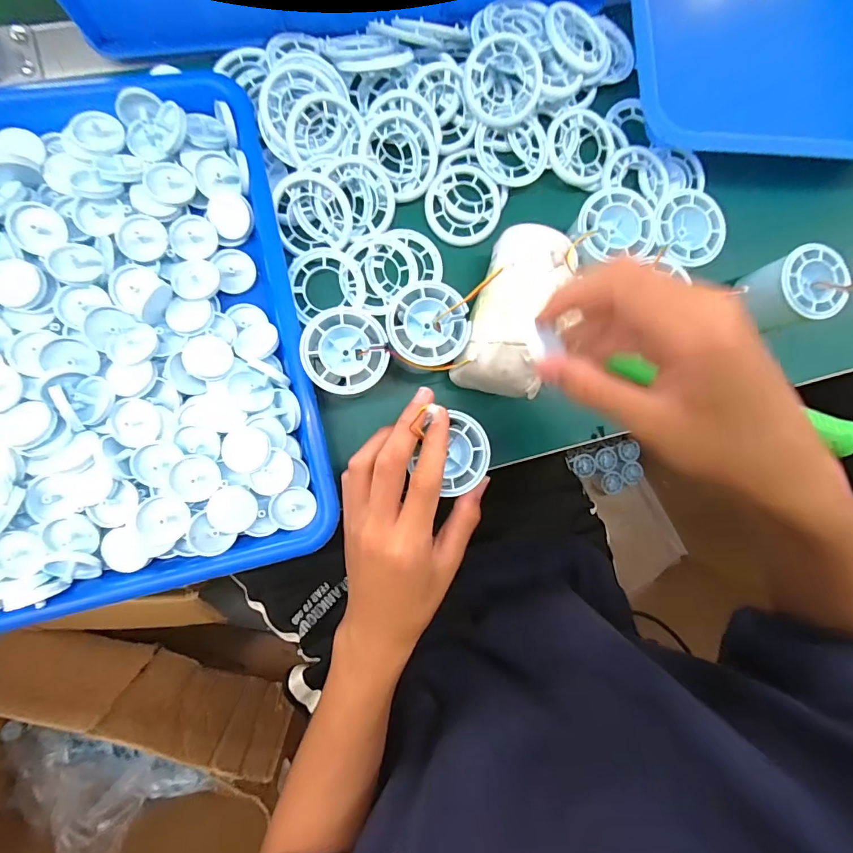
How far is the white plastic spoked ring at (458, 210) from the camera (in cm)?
34.0
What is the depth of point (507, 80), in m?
0.322
